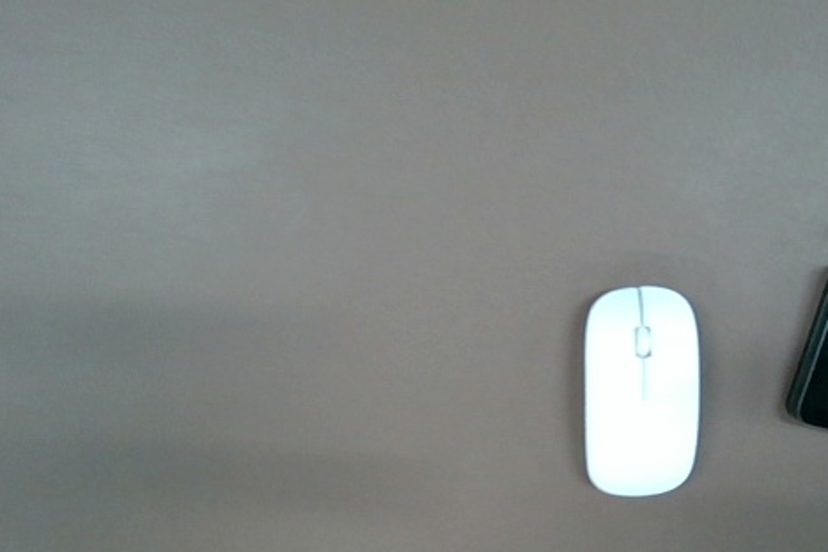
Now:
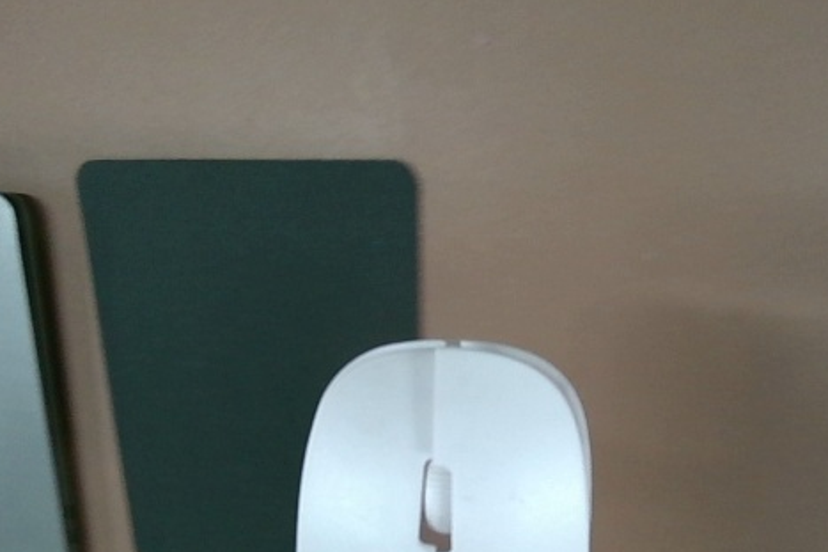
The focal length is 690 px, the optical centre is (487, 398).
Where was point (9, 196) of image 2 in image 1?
out of view
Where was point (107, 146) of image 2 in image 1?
out of view
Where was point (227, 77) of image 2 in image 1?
out of view
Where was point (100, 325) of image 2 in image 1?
out of view
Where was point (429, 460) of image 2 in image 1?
out of view
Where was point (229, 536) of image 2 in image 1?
out of view
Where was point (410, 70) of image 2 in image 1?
out of view
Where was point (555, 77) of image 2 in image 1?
out of view
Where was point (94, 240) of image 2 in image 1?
out of view
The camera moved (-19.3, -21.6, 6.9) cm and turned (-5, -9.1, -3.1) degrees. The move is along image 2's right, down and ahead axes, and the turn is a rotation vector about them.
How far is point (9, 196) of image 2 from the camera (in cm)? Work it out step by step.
Match in image 1: out of view, so can't triangulate
Estimated depth: about 30.9 cm
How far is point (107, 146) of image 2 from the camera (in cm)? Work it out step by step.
Match in image 1: out of view, so can't triangulate
Estimated depth: about 30.1 cm
